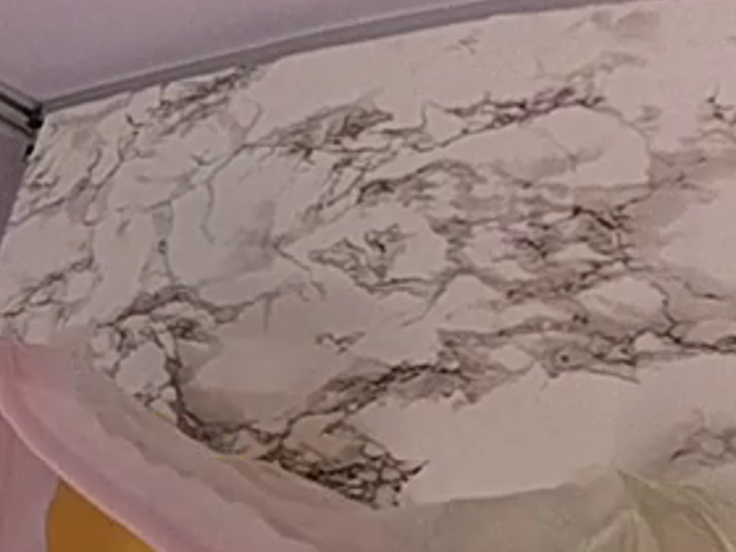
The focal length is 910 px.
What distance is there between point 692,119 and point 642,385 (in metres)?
0.141

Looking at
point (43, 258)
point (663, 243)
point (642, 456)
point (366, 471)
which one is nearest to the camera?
point (642, 456)

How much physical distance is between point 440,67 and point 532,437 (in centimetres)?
24.8

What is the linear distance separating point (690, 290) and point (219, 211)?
0.341 metres

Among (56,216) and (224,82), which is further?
(56,216)

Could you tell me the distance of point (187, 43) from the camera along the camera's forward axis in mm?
728

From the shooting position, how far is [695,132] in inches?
17.32

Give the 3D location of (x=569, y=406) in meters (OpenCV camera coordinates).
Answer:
(0.097, 0.062, 0.426)

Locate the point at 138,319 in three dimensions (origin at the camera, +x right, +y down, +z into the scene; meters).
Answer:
(-0.167, 0.030, 0.643)

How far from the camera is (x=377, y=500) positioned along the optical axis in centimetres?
46.9

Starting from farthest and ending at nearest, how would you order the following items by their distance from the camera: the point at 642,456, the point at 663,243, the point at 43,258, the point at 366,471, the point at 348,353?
the point at 43,258 > the point at 348,353 > the point at 366,471 > the point at 663,243 > the point at 642,456

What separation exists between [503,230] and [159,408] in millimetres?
265

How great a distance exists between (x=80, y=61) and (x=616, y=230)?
22.00 inches

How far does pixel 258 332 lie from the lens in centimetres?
56.7

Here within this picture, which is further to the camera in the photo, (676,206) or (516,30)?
(516,30)

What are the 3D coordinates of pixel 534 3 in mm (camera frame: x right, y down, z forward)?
(102, -168, 537)

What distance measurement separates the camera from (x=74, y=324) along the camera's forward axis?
0.689 m

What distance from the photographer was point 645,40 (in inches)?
18.81

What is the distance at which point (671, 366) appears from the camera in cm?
40.3

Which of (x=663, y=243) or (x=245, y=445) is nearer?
(x=663, y=243)

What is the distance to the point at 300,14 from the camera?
25.48 inches

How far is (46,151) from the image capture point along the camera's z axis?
0.821m

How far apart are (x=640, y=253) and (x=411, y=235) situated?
0.461ft
